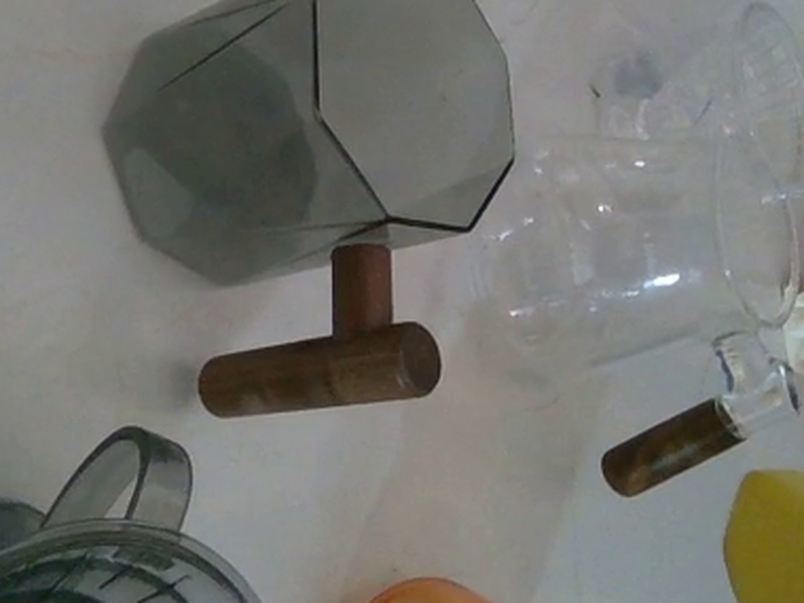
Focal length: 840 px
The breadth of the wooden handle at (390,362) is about 1.8 centimetres.
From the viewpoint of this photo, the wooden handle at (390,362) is 20.6 centimetres away.
